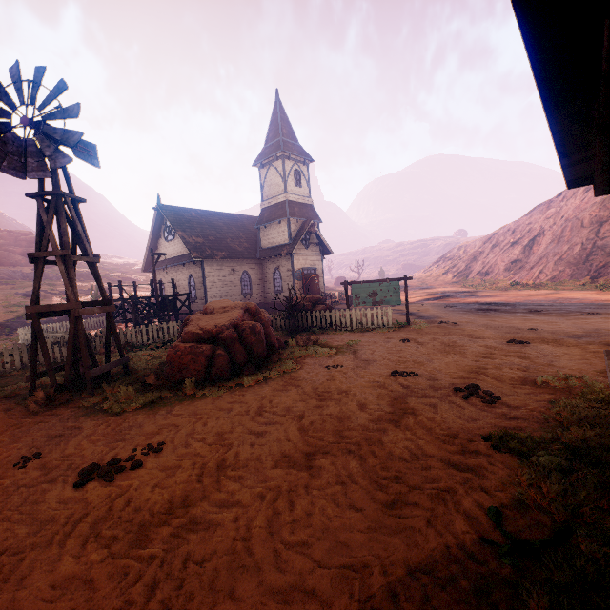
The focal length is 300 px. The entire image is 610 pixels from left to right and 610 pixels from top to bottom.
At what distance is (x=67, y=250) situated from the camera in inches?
310

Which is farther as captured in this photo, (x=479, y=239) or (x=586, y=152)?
(x=479, y=239)

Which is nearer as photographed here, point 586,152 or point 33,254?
point 586,152

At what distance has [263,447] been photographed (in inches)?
181

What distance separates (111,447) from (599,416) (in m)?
7.64

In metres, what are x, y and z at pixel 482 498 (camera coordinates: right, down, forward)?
(1.89, 2.05, 3.24)

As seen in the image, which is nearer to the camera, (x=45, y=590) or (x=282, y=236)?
(x=45, y=590)

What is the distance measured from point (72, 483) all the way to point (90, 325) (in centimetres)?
2757

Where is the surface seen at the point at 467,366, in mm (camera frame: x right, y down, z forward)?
(4086, 1546, 7668)

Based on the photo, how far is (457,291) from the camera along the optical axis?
34.2 metres

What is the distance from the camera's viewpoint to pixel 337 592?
94.0 inches

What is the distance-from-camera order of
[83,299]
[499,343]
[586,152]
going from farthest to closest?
1. [83,299]
2. [499,343]
3. [586,152]

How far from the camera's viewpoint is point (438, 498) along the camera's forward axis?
10.8 ft

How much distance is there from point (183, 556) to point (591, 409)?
6192mm

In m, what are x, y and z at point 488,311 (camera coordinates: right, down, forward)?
(10.18, 0.34, 16.92)

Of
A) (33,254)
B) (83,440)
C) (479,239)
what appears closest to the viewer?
(83,440)

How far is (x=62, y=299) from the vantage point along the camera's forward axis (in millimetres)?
33000

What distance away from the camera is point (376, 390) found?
6.62 metres

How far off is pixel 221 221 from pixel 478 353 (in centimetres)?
2626

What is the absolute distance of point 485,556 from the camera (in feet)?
8.46

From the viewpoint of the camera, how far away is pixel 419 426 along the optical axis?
4863 millimetres

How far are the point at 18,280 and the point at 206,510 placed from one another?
49.5m

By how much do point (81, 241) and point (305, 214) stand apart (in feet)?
67.0
